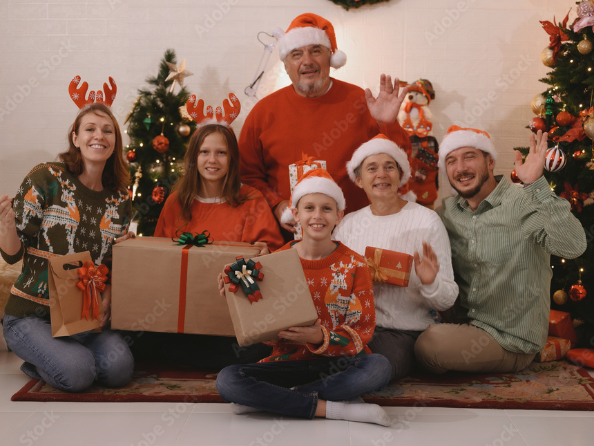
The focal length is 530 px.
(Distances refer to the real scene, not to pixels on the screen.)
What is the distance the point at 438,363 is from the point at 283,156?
152cm

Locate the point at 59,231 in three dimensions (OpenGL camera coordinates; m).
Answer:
(-1.15, -0.04, -2.56)

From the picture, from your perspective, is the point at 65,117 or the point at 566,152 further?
the point at 65,117

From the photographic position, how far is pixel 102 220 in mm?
2678

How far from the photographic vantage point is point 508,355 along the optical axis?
8.71ft

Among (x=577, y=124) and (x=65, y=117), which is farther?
(x=65, y=117)

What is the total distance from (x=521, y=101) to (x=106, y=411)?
12.0 ft

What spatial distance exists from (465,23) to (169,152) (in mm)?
2471

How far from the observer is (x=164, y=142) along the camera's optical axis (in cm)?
365

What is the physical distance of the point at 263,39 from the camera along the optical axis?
4.18 metres

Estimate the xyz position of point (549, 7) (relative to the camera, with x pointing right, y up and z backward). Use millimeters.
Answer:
(1938, 1654, -4019)

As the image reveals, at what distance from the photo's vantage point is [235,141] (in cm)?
294

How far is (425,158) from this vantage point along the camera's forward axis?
390 centimetres

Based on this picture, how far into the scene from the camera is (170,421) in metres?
2.16

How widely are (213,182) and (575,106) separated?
2093 mm

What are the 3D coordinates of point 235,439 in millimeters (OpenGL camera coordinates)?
(-235, -821, -2010)

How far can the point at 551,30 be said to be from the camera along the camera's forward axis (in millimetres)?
3068

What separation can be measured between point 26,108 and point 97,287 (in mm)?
2518

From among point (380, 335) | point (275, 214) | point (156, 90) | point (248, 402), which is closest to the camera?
point (248, 402)

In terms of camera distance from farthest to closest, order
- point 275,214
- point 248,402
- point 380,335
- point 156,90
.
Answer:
point 156,90 > point 275,214 > point 380,335 > point 248,402

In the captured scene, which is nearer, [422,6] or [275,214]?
[275,214]

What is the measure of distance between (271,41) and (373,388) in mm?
2925

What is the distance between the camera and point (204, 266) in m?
2.43
